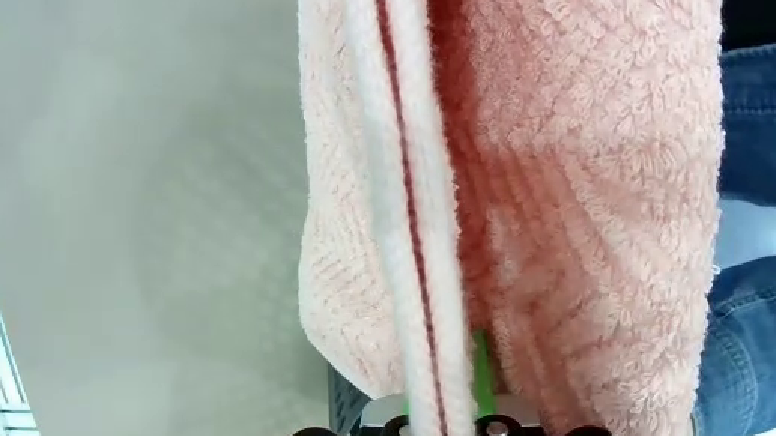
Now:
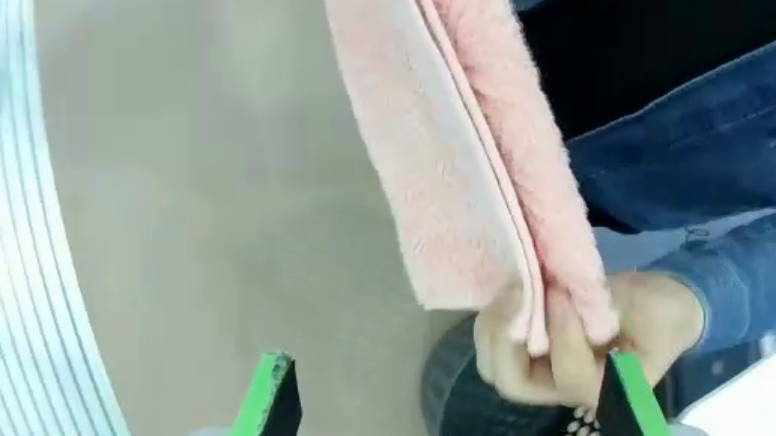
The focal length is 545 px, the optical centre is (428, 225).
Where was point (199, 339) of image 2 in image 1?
[91, 221]
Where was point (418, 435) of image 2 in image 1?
[317, 387]
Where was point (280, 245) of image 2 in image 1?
[213, 133]
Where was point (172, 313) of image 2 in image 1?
[66, 183]
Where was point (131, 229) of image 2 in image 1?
[40, 69]
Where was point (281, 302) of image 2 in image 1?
[197, 202]
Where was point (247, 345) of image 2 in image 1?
[145, 241]
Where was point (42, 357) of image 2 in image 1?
out of view
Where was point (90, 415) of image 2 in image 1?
out of view
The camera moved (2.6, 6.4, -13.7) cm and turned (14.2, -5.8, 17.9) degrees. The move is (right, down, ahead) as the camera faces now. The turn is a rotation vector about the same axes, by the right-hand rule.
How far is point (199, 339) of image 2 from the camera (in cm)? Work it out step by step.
Same point in image 1: (91, 221)
Lens distortion: too large to triangulate
Depth ≈ 58.4 cm
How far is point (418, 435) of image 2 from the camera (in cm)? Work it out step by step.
Same point in image 1: (317, 387)
Lens distortion: too large to triangulate
Depth ≈ 63.3 cm
